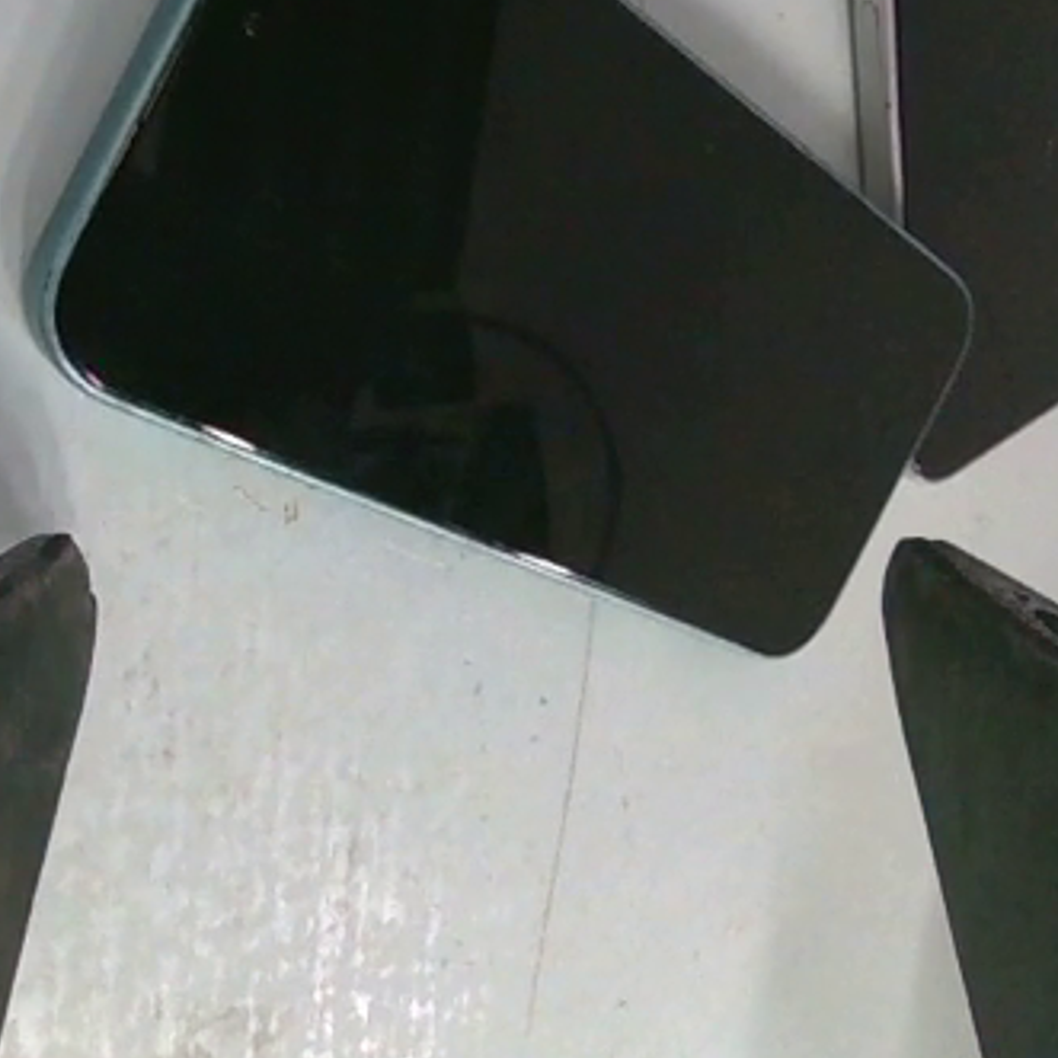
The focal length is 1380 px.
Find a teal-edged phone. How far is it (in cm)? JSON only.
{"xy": [509, 362], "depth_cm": 18.3}
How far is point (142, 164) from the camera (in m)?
0.144
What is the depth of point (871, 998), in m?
0.301
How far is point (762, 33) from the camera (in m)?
0.205
